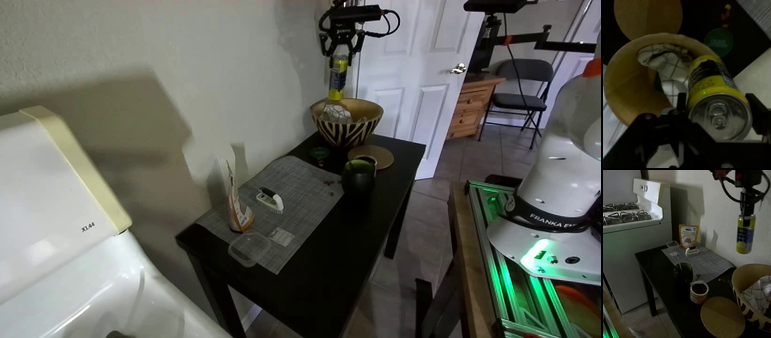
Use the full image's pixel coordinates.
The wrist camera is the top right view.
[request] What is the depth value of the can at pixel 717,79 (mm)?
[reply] 159 mm
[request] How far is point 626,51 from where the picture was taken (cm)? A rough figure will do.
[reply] 36 cm
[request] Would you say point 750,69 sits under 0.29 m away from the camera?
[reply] no
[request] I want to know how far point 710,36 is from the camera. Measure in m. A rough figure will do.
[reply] 0.49 m
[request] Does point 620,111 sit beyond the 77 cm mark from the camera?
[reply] no
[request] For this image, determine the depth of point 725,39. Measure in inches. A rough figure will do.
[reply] 20 in
